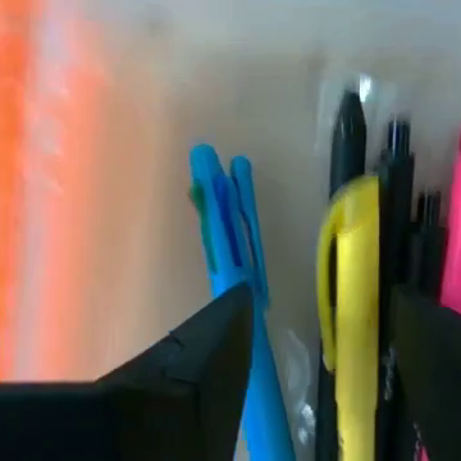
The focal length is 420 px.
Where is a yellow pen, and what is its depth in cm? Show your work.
Position in the image: (352, 219)
Edges: (320, 318), (378, 318)
Apparent size = 378 − 320 = 58 px
Physical size ≈ 1.5 cm
Distance = focal length × physical size / apparent size = 420 × 1.5 / 58 = 10.9 cm
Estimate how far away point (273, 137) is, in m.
0.123
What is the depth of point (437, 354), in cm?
7.9
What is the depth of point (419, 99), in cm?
12.0
